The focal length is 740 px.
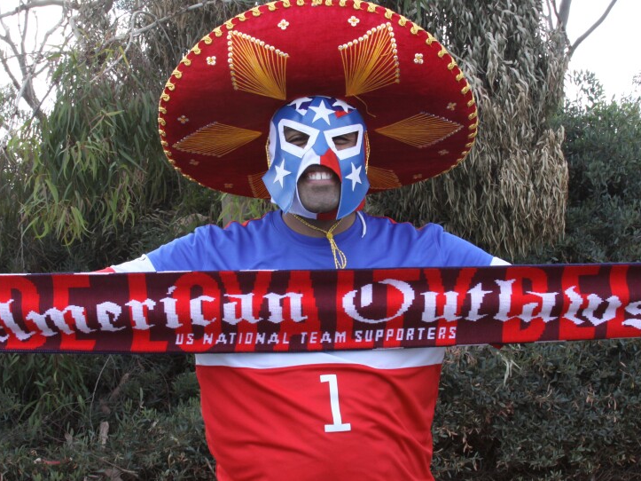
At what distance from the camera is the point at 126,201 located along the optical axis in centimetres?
506

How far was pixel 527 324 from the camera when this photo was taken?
2519 millimetres

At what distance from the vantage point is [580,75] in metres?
7.40

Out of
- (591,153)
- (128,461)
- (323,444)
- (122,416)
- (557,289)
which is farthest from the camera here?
(591,153)

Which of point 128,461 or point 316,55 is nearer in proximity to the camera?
point 316,55

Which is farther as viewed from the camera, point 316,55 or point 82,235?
point 82,235

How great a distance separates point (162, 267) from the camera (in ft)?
7.75

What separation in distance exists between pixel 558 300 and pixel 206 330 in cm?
118

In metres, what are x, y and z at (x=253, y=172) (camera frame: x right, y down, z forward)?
(-0.25, -0.25, 2.76)

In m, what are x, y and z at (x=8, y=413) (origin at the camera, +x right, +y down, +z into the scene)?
(-2.19, 1.22, 5.18)

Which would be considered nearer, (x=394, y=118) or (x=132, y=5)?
(x=394, y=118)

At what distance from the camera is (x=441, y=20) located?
5.70 metres

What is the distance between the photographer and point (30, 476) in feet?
14.5

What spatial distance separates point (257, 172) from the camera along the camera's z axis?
2.76 metres

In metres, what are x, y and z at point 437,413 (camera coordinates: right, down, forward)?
(0.74, 1.10, 4.69)

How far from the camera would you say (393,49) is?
2290 millimetres

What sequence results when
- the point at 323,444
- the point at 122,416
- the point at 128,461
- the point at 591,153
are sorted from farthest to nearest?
the point at 591,153
the point at 122,416
the point at 128,461
the point at 323,444

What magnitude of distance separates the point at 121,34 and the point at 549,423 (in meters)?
4.02

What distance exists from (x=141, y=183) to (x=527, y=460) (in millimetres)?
3174

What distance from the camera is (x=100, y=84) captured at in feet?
16.4

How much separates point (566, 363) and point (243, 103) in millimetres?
3552

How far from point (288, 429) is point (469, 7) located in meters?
4.47

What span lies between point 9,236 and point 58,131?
1.19 meters
